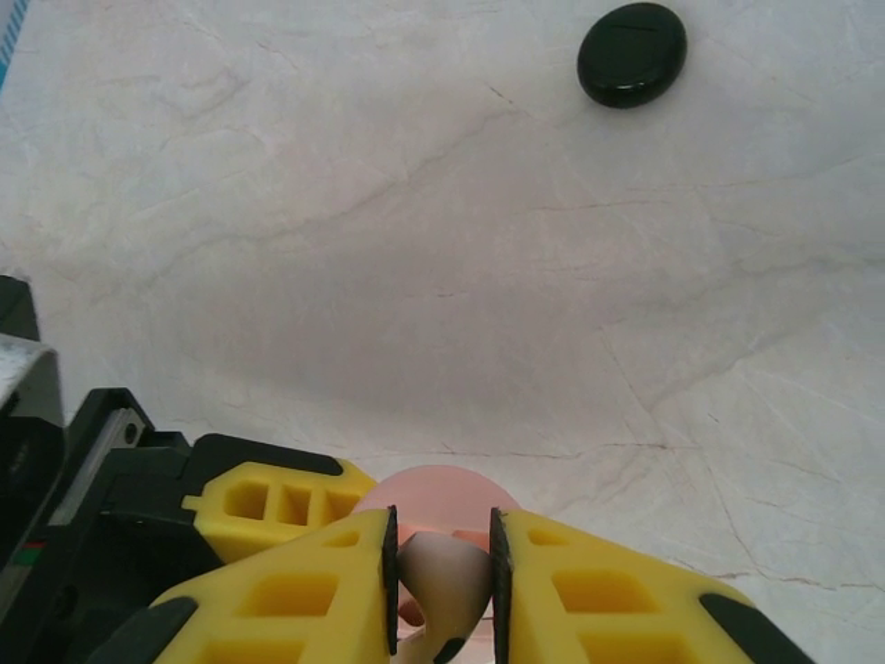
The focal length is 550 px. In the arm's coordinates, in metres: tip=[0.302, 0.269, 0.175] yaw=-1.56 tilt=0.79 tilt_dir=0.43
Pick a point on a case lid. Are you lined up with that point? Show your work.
Case lid: pixel (440, 495)
Going straight down, the gripper lands at: (444, 538)
Error right in the picture: about -0.014 m
Error up in the picture: about 0.006 m
Picture right, in the arm's axes = (cos(yaw), sin(yaw)) = (cos(-1.56), sin(-1.56)) = (0.011, -1.000)
Picture up, in the arm's axes = (-sin(yaw), cos(yaw)) = (1.000, 0.011)
Move = error right * picture right + error up * picture up = -0.014 * (0.011, -1.000) + 0.006 * (1.000, 0.011) = (0.006, 0.014) m
Goal = tip + move = (0.302, 0.269) + (0.006, 0.014) = (0.308, 0.283) m
Length of the move = sqrt(0.006^2 + 0.014^2) = 0.015 m
Lined up (within 0.02 m)? 0.015 < 0.02, so yes
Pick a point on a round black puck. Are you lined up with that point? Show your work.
Round black puck: pixel (632, 53)
Going straight down, the gripper lands at: (444, 538)
Error right in the picture: about 0.040 m
Error up in the picture: about 0.198 m
Picture right, in the arm's axes = (cos(yaw), sin(yaw)) = (cos(-1.56), sin(-1.56)) = (0.011, -1.000)
Picture up, in the arm's axes = (-sin(yaw), cos(yaw)) = (1.000, 0.011)
Move = error right * picture right + error up * picture up = 0.040 * (0.011, -1.000) + 0.198 * (1.000, 0.011) = (0.198, -0.038) m
Goal = tip + move = (0.302, 0.269) + (0.198, -0.038) = (0.500, 0.231) m
Length of the move = sqrt(0.198^2 + (-0.038)^2) = 0.202 m
Lined up (within 0.02 m)? 0.202 >= 0.02, so no
